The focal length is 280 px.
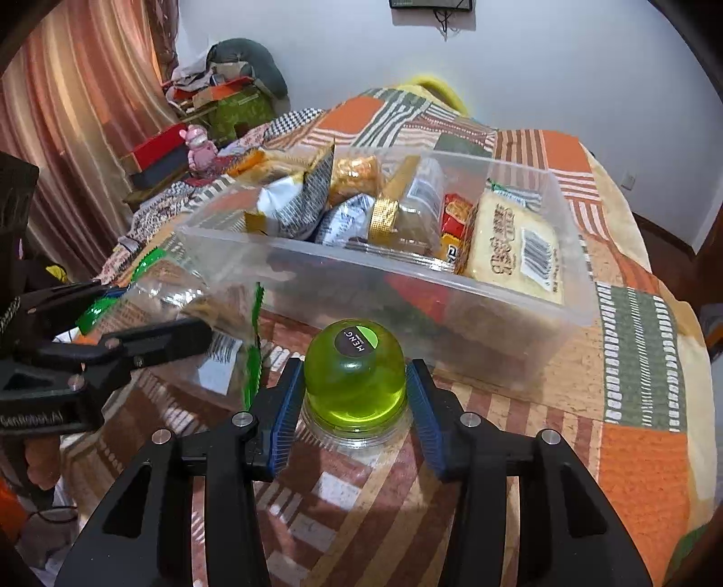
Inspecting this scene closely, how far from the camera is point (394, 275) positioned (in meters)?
0.11

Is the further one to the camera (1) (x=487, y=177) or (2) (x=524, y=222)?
(1) (x=487, y=177)

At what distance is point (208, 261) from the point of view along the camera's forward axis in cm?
18.0

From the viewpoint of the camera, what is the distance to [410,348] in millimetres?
146

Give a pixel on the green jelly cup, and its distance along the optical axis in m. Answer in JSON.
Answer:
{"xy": [355, 379], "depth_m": 0.099}

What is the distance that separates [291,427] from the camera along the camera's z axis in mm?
88

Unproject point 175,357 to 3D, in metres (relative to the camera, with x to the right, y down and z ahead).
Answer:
(-0.077, 0.025, 0.102)

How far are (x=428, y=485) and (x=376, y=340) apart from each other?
0.07 m

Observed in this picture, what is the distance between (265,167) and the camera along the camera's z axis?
0.627 feet

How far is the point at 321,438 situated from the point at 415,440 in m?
0.05

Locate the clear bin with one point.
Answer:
(452,289)

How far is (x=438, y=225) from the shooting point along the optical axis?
13.6 cm

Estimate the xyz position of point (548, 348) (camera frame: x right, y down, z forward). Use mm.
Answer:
(84, 21, 98)

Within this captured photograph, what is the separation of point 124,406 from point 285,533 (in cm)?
17.5

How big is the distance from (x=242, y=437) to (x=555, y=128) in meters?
1.69

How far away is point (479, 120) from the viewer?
1143mm

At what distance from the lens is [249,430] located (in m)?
0.07

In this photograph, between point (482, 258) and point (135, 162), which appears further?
point (135, 162)

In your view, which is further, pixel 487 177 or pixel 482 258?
pixel 487 177
